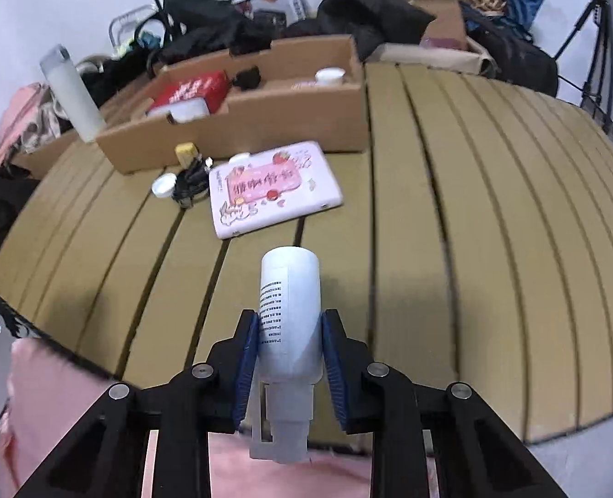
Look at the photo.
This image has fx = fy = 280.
distance the white spray bottle located at (289, 314) and the point at (190, 397)
Answer in cm. Roughly is fine. It may not be in the frame, in which case answer "none".
=> 6
Determine whether the cardboard box located at (248, 125) is located at a distance greater than 60 cm from the camera. It may not be in the frame, in which case answer "none".
=> no
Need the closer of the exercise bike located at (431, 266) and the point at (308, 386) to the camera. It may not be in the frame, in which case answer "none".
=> none
Along the viewing direction, how far away is the small yellow block (cm)? Roughly is fine. It may not be in the frame, in which case answer "none".
=> 26
